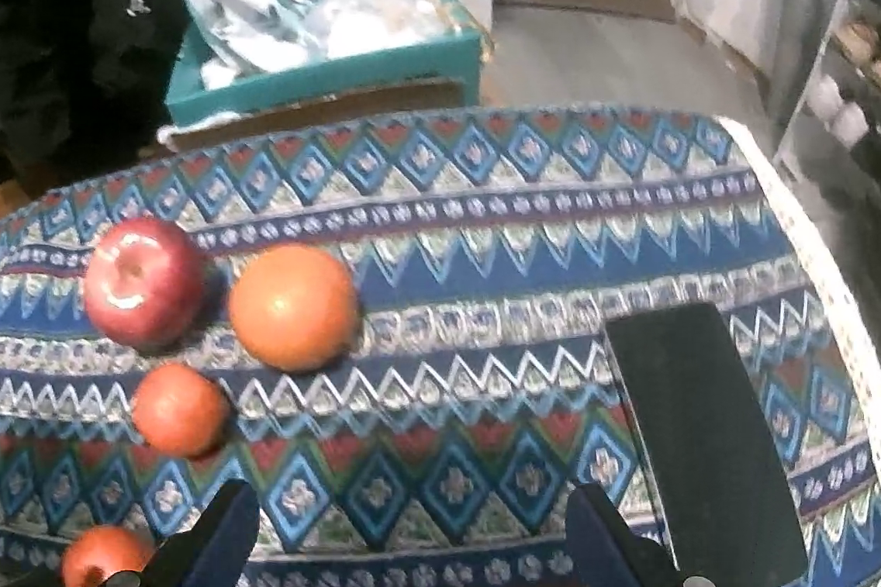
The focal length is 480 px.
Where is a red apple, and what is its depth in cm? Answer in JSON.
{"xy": [143, 274], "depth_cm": 21.2}
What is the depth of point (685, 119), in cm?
27.7
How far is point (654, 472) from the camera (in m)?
0.191
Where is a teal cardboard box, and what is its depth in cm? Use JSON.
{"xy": [454, 57], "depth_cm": 43.3}
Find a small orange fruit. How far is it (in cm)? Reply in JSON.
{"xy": [295, 298], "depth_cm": 20.6}
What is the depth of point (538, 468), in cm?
21.1
